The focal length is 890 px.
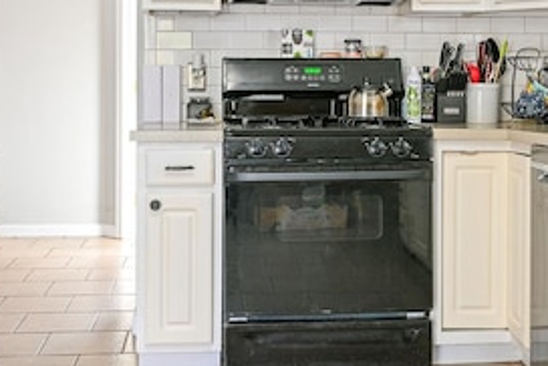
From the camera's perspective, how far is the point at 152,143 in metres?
3.14

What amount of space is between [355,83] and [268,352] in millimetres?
1177

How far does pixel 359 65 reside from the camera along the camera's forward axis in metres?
3.68

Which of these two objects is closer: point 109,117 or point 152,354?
point 152,354

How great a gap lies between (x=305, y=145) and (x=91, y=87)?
3675mm

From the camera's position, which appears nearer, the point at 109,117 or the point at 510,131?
the point at 510,131

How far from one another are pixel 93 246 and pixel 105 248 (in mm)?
125

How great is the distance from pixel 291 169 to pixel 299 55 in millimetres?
768

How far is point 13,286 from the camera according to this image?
189 inches

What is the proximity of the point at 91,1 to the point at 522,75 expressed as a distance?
361 cm

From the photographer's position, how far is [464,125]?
3.51m

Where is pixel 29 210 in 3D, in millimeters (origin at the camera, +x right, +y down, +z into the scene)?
(-1767, 193, 6501)

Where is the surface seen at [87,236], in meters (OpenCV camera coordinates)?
(-1.34, 0.38, 6.49)

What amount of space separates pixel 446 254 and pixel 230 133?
903mm

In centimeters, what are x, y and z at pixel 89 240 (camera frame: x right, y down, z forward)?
(-130, 40, 633)

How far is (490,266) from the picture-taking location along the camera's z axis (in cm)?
327

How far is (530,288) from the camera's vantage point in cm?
305

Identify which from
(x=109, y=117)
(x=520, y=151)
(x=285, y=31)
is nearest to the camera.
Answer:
(x=520, y=151)

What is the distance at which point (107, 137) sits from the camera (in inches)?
255

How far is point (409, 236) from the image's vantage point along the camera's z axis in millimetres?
3206

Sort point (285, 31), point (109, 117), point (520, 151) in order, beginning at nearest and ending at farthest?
point (520, 151) → point (285, 31) → point (109, 117)

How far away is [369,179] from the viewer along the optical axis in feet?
10.4

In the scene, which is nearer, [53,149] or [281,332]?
[281,332]
